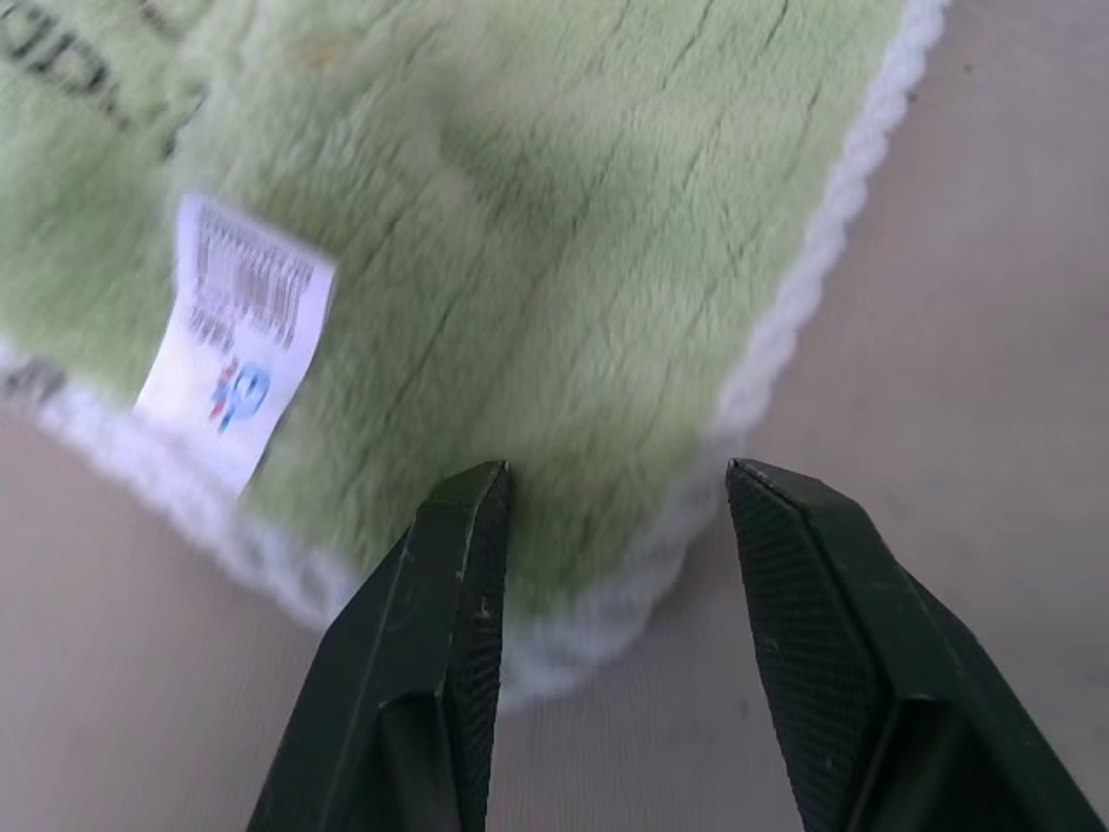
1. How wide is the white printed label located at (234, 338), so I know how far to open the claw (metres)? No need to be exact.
approx. 0.02 m
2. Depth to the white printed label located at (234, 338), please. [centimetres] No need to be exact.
approx. 9 cm
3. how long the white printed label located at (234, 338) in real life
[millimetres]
approx. 34 mm
